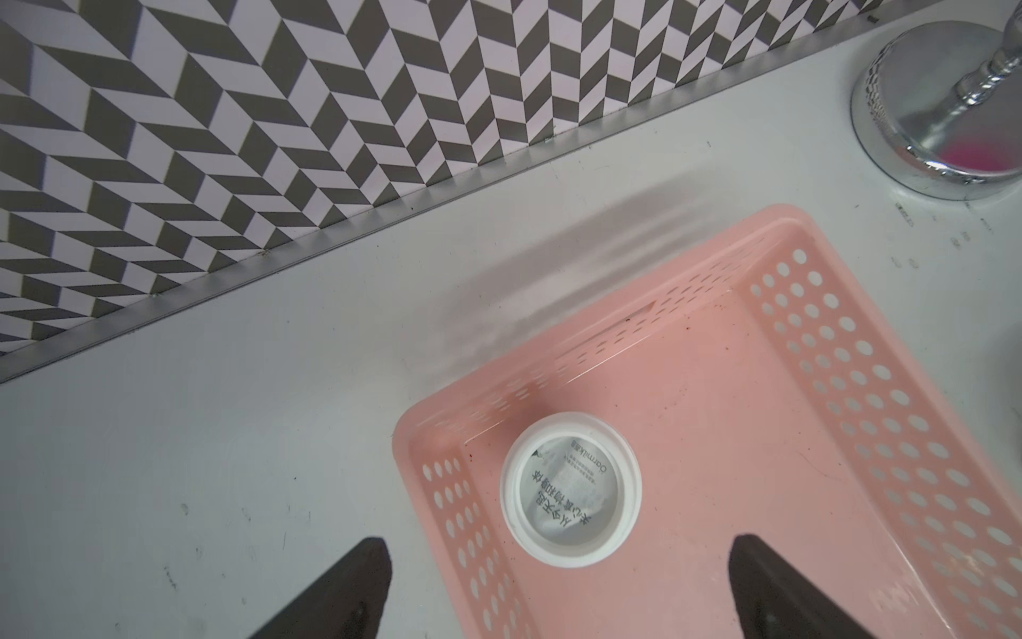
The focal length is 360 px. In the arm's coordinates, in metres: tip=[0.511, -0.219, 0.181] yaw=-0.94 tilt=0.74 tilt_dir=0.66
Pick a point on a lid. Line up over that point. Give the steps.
Lid: pixel (569, 495)
Where the gripper would land: (544, 497)
Offset right in the image ~ 0.012 m
Offset up in the image ~ 0.001 m
Image right, in the arm's axes = (cos(yaw), sin(yaw)) = (cos(-0.94), sin(-0.94)) = (0.590, -0.808)
Image up, in the arm's axes = (-sin(yaw), cos(yaw)) = (0.808, 0.590)
Move = offset right * image right + offset up * image up = 0.012 * (0.590, -0.808) + 0.001 * (0.808, 0.590) = (0.008, -0.009) m
Target = tip + move = (0.511, -0.219) + (0.008, -0.009) = (0.519, -0.228) m
Distance to move = sqrt(0.008**2 + (-0.009)**2) = 0.012 m
Lined up before the move (within 0.02 m)? 0.012 < 0.02, so yes
